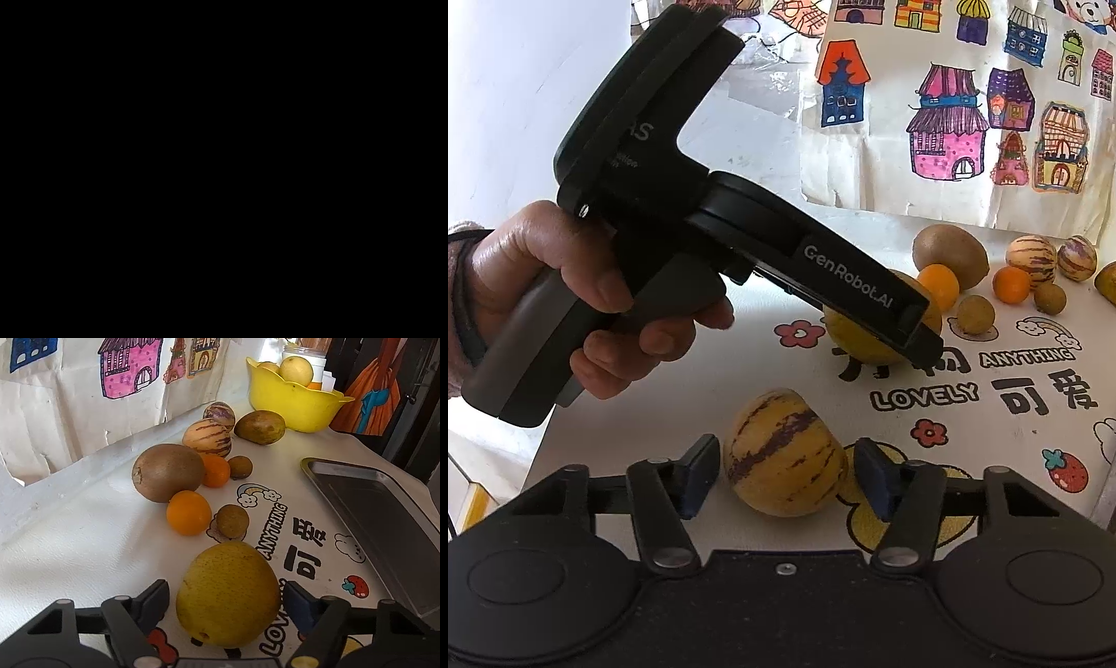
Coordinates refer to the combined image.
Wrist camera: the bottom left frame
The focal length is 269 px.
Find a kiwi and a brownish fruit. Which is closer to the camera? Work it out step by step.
Kiwi: pixel (168, 471), depth: about 19.9 cm
Brownish fruit: pixel (260, 427), depth: about 36.3 cm
Depths: 19.9 < 36.3
Closer to the camera: kiwi
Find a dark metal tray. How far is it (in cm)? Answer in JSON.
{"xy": [393, 538], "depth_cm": 29.3}
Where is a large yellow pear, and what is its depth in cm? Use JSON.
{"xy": [227, 594], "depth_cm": 11.7}
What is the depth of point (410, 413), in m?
1.844
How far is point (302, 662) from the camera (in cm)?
6.0
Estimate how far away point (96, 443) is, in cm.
19.1
